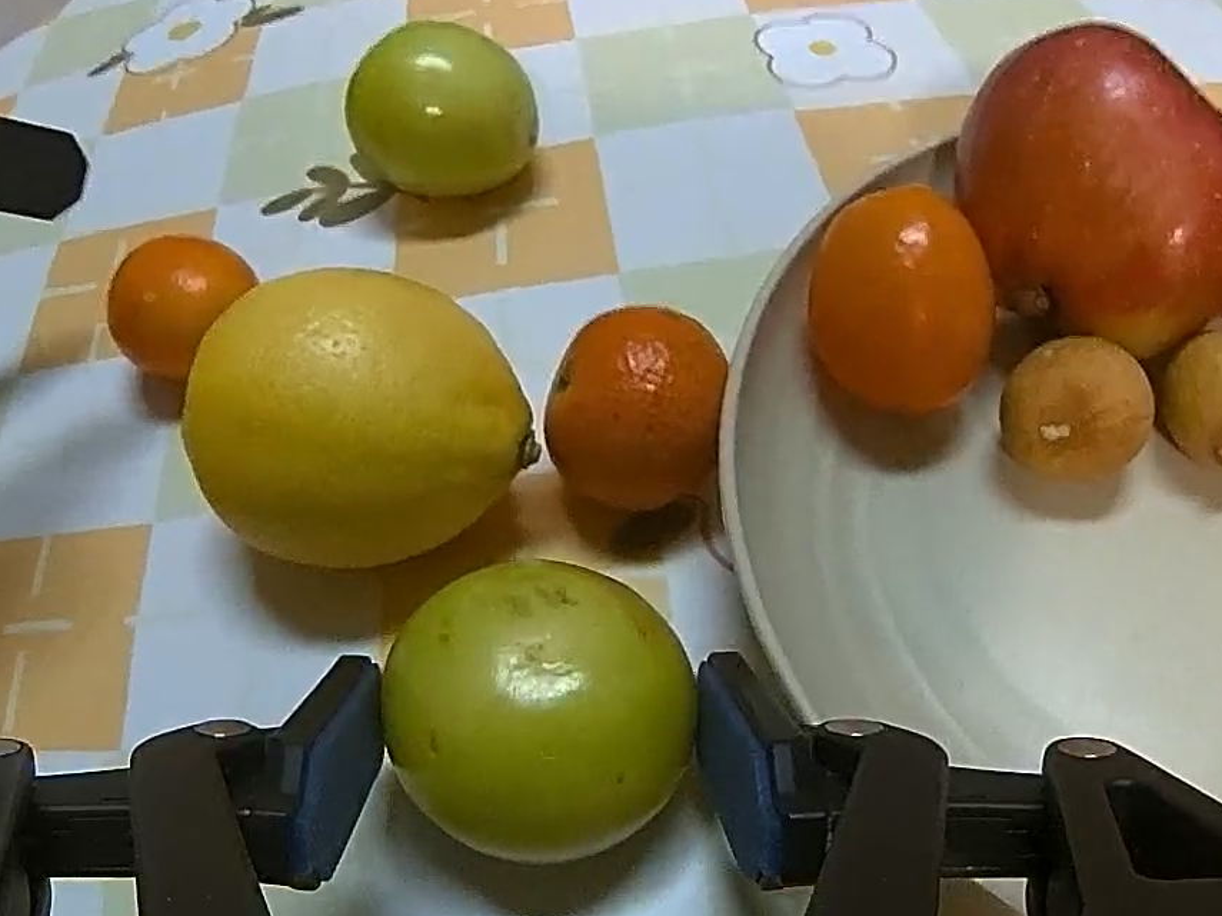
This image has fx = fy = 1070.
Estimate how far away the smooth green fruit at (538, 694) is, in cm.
13.8
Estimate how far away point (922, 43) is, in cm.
28.8
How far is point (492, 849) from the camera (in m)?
0.130
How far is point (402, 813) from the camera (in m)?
0.177
